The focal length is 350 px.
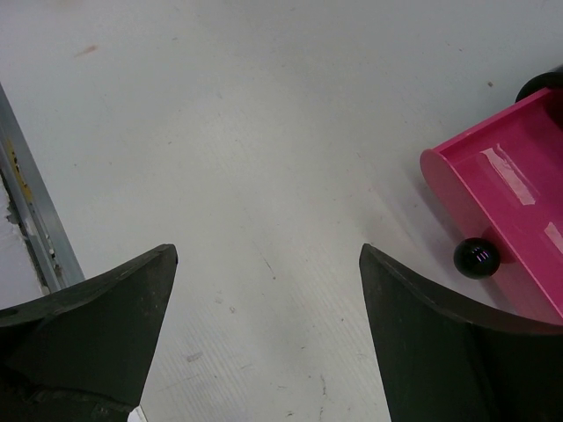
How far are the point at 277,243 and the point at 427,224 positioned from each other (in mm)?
150

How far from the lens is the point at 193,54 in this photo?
410 millimetres

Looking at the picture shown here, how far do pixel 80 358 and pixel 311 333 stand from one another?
249 millimetres

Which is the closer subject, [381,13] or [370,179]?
[370,179]

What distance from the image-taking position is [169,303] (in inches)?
12.50

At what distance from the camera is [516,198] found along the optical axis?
282 millimetres

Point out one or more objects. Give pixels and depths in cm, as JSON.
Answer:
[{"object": "drawer", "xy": [501, 176], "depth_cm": 28.7}]

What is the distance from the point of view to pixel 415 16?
1.393 ft

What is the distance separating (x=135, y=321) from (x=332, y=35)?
0.41m

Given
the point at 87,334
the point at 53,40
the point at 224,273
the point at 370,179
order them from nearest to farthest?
the point at 87,334, the point at 224,273, the point at 370,179, the point at 53,40

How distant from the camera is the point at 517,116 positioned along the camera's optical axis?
277 mm

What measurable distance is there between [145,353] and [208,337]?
0.20m

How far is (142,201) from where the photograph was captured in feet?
1.15

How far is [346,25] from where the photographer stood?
422 mm

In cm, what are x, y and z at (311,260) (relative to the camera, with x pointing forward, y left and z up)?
(32.9, -2.9, -4.2)

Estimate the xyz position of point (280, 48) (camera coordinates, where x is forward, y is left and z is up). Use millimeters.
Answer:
(411, 2, 201)

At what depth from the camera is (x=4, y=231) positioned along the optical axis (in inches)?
13.38

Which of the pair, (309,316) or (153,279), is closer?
(153,279)
